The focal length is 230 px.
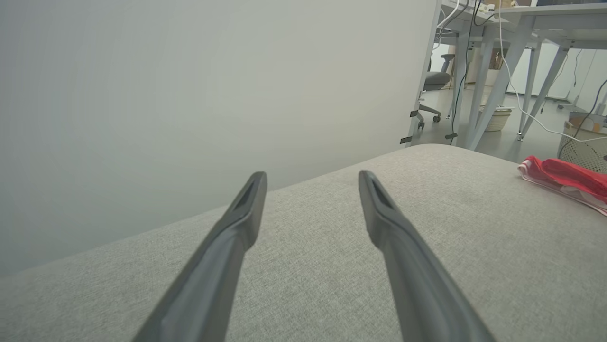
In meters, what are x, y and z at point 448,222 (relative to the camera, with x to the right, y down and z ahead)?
(0.163, 0.066, 0.255)

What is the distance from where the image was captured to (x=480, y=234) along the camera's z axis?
0.24 meters

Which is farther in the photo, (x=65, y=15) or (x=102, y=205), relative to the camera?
(x=102, y=205)

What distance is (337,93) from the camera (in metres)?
0.54

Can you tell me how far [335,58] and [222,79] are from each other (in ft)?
0.83

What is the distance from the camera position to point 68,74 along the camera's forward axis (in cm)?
26.7

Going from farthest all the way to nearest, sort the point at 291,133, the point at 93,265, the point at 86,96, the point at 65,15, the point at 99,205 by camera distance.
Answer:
the point at 291,133
the point at 99,205
the point at 86,96
the point at 65,15
the point at 93,265

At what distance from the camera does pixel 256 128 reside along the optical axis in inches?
17.66

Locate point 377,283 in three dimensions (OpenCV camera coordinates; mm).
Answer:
(56, 91, 173)

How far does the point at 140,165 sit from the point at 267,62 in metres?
0.27

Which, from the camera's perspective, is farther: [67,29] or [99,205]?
[99,205]

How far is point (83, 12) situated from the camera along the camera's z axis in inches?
10.05

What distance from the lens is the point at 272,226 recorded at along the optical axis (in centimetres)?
22.1

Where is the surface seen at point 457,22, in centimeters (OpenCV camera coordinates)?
(64.5, -58.6, 93.6)

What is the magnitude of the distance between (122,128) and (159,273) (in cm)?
25.0

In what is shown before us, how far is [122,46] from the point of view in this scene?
0.947 ft

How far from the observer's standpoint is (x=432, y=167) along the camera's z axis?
1.349 ft

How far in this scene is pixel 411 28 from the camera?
605 mm

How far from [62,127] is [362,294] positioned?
0.39 m

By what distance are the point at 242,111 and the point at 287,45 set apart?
14.8 cm

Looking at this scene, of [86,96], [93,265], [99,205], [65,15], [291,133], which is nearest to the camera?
[93,265]

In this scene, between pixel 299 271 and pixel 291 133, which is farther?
pixel 291 133

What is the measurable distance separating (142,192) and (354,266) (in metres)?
0.35
